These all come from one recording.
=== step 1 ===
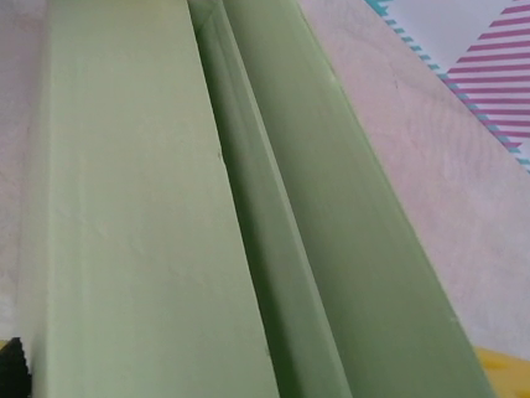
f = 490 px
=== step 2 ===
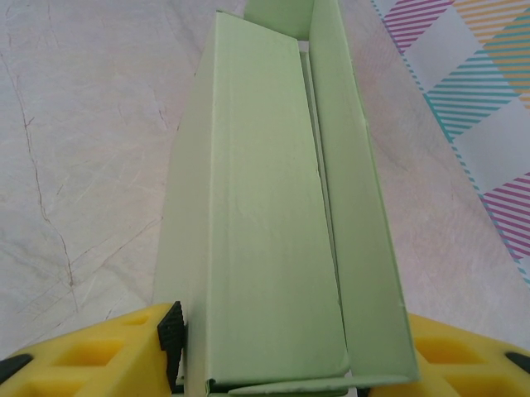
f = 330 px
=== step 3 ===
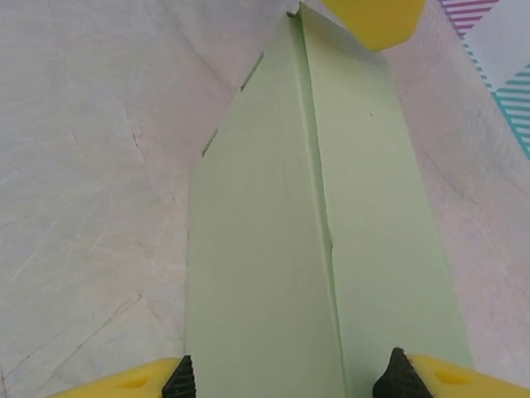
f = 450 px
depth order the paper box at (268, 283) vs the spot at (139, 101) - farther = the spot at (139, 101)
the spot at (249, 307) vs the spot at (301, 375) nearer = the spot at (301, 375)
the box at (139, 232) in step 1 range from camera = 91 millimetres
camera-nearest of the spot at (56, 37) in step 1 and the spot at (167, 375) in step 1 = the spot at (167, 375) in step 1
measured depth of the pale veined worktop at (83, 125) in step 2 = 199 millimetres
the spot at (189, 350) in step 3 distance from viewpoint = 175 millimetres
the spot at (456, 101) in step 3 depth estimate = 408 millimetres
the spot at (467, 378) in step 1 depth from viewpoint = 71 millimetres
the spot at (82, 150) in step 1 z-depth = 99 millimetres
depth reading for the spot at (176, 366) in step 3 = 86 millimetres
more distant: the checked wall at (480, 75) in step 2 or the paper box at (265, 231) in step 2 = the checked wall
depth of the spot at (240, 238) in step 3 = 155 millimetres
